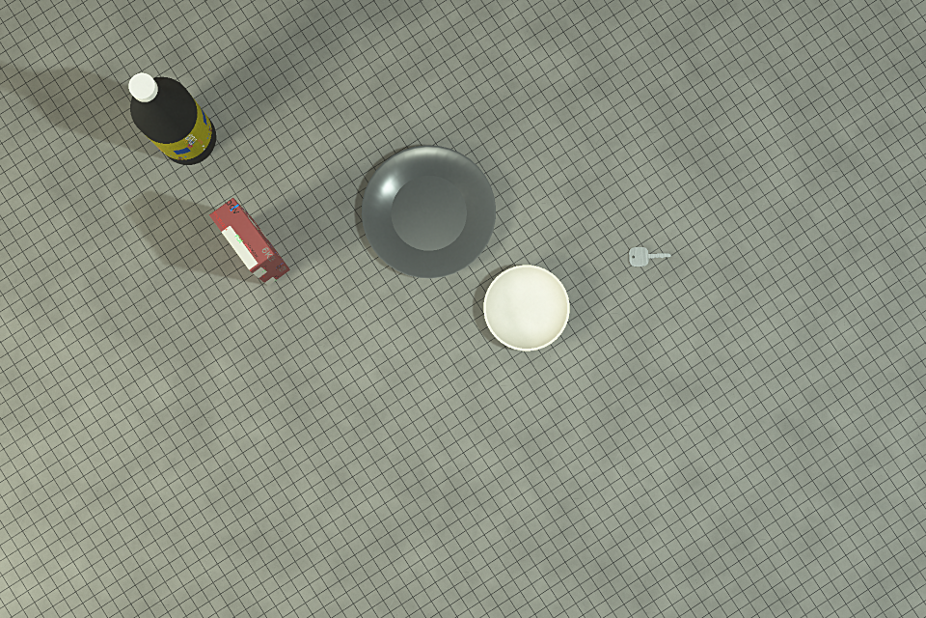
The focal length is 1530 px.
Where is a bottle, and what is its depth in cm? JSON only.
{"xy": [171, 119], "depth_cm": 183.7}
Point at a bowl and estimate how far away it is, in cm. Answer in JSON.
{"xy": [527, 307], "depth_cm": 202.8}
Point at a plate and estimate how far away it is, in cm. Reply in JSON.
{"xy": [428, 211], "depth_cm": 203.9}
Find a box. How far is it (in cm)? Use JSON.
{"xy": [249, 241], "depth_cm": 185.9}
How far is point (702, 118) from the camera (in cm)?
205.4
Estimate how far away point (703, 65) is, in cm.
206.0
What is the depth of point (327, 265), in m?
2.036
